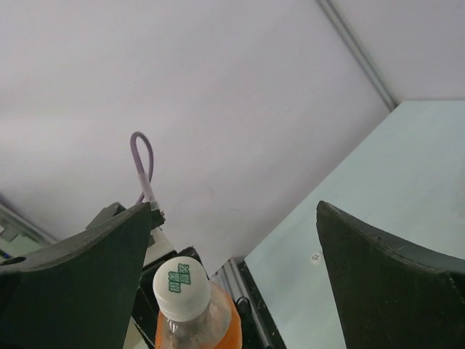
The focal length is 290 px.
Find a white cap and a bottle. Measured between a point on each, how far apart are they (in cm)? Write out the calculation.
White cap: pixel (182, 283), depth ≈ 15.3 cm
Bottle: pixel (199, 318), depth ≈ 15.8 cm
Difference in the image plane ≈ 2.3 cm
Depth difference = 15.8 - 15.3 = 0.5 cm
Distance = sqrt(difference in the image plane^2 + depth difference^2) = sqrt(2.3^2 + 0.5^2) = 2.4 cm
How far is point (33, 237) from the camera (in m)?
0.790
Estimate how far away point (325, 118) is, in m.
0.903
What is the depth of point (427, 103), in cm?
78.8
